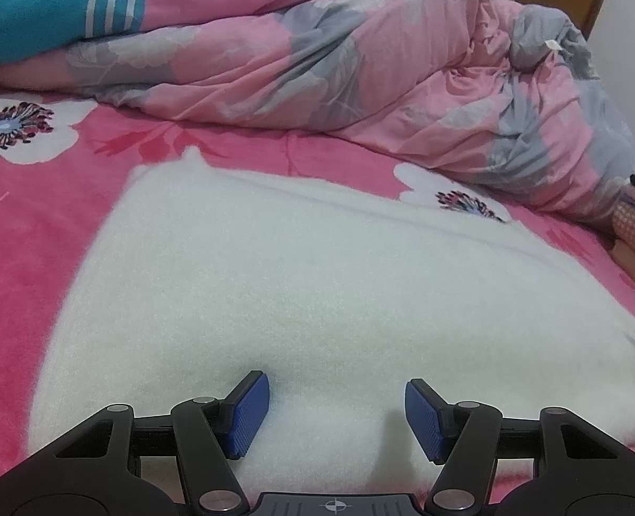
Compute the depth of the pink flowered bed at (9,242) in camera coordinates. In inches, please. 7.6 in
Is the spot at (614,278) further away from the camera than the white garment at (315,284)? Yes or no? Yes
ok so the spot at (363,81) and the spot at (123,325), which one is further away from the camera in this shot The spot at (363,81)
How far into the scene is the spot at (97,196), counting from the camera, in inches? 10.5 in
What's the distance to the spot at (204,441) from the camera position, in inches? 3.1 in
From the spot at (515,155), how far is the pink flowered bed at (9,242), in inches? 24.6 in
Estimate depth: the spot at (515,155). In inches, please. 21.5 in
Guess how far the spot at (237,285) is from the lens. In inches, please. 7.0 in
